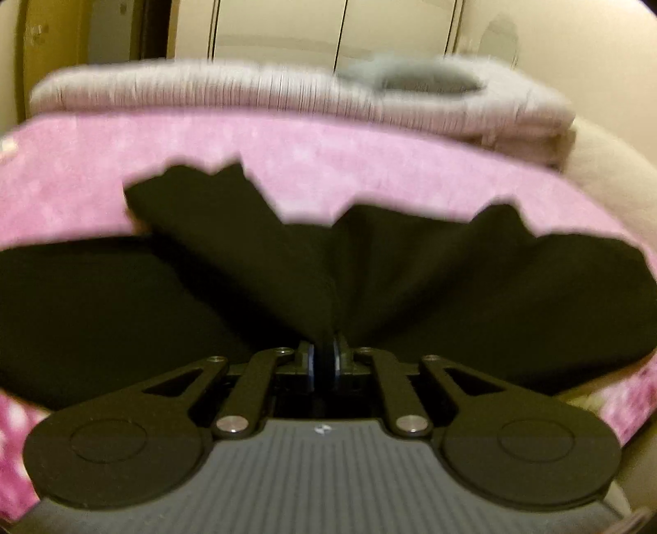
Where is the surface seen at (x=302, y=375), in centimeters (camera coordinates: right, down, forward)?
(-0.7, 3.7, 9.6)

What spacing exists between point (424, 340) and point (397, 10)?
2.407 metres

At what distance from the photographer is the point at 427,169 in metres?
0.556

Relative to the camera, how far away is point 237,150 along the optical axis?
484 mm

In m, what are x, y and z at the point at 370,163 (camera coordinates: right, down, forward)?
(0.083, -0.176, 0.519)

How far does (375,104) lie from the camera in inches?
29.21

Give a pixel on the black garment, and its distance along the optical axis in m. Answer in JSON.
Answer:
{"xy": [370, 279], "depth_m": 0.217}

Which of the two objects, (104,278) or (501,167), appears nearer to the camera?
(104,278)

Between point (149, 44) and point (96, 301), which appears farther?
point (149, 44)

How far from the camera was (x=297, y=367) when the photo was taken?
0.328ft

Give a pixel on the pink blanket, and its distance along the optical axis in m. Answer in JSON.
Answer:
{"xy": [308, 152], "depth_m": 0.516}

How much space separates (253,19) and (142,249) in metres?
2.162

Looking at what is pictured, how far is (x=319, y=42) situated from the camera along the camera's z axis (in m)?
1.743

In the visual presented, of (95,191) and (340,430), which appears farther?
(95,191)

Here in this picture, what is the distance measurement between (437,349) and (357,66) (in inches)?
40.29

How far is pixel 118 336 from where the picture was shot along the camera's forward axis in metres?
0.153

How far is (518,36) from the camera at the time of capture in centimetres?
127.2

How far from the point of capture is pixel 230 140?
52.4 centimetres

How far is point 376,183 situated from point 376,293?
28.6 cm
